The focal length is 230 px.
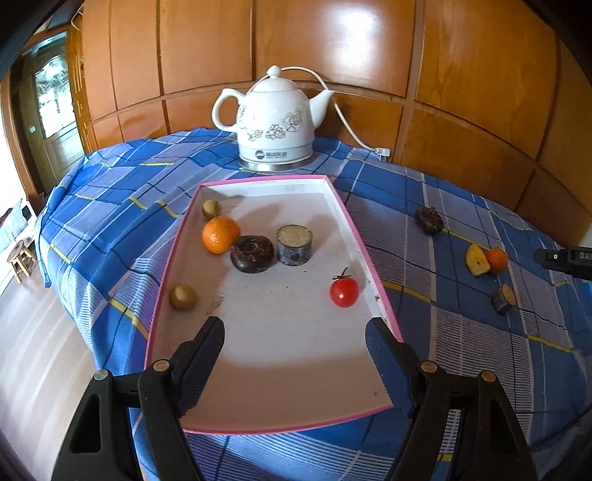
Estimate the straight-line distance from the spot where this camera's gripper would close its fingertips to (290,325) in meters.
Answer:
0.059

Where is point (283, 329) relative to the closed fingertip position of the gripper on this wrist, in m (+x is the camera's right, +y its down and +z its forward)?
(-0.009, 0.024, 0.052)

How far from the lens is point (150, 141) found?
0.585 metres

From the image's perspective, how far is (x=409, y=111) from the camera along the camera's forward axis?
1.267ft

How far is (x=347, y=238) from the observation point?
0.810 feet

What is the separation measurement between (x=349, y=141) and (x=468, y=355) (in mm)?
508

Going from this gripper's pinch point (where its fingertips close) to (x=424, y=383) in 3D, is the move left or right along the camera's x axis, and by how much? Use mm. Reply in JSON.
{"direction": "right", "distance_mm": 48}

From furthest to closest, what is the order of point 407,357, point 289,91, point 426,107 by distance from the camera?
point 426,107 > point 289,91 > point 407,357

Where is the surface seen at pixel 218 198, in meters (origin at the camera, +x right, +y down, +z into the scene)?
(-0.111, -0.088, 0.313)

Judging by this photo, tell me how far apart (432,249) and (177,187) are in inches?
15.75

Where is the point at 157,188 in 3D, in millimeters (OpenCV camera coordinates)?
(-247, -126, 343)

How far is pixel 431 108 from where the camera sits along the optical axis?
0.356m

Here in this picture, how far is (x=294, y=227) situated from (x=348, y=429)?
19.0 cm

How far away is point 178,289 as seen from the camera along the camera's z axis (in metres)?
0.179

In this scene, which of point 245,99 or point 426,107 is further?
point 426,107

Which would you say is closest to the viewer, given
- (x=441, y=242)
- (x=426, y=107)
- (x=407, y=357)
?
(x=407, y=357)

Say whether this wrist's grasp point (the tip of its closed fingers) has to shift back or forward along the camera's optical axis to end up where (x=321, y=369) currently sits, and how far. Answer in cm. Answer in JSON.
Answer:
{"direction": "forward", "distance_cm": 2.8}

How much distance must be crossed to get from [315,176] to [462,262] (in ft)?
0.808

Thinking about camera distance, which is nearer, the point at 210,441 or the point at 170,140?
the point at 210,441

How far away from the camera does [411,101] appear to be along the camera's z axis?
1.208 ft

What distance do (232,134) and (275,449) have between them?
26.76 inches

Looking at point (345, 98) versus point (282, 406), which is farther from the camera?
point (345, 98)

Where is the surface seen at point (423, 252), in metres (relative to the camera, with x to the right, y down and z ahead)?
(0.166, -0.007, 0.261)

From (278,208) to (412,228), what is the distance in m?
0.193

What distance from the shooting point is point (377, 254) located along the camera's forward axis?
0.818 ft

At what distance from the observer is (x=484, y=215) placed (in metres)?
0.344

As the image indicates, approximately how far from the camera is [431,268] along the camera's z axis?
0.792ft
